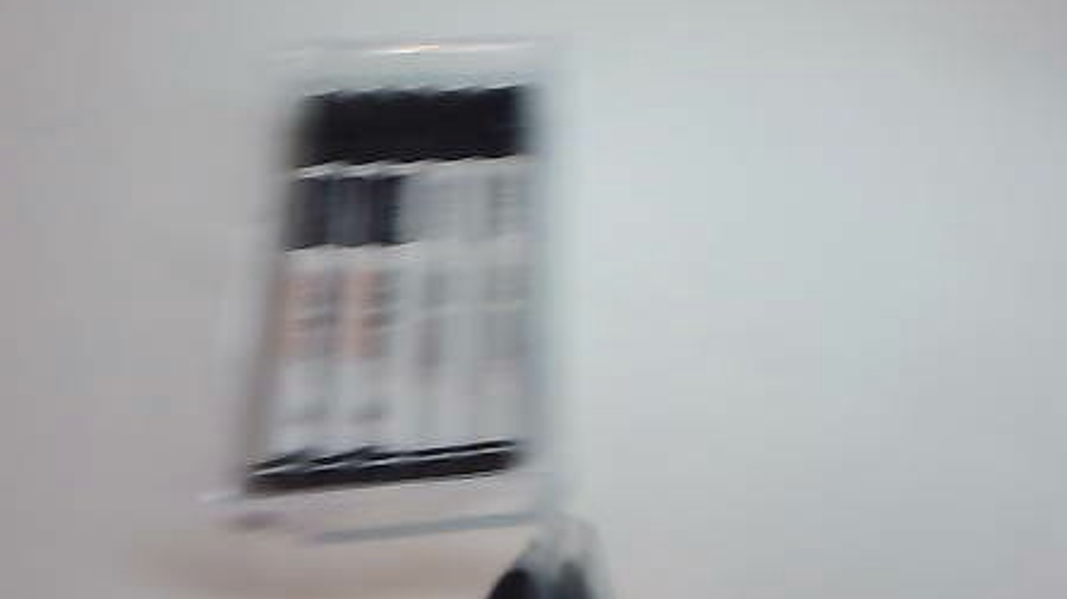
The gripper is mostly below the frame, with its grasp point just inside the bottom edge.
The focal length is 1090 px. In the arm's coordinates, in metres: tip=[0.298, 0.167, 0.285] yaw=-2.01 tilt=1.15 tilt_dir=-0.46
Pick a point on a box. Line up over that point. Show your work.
Box: pixel (413, 509)
Where the gripper would land: below the picture
Error right in the picture: about -0.055 m
Error up in the picture: about 0.080 m
Picture right, in the arm's axes = (cos(yaw), sin(yaw)) = (cos(-2.01), sin(-2.01)) = (-0.425, -0.905)
Picture up, in the arm's axes = (-sin(yaw), cos(yaw)) = (0.905, -0.425)
Move = error right * picture right + error up * picture up = -0.055 * (-0.425, -0.905) + 0.080 * (0.905, -0.425) = (0.096, 0.016) m
New position = tip + move = (0.298, 0.167) + (0.096, 0.016) = (0.394, 0.183) m
Distance to move = sqrt(0.096^2 + 0.016^2) = 0.097 m
Lined up to begin with (within 0.02 m)? 0.097 >= 0.02, so no
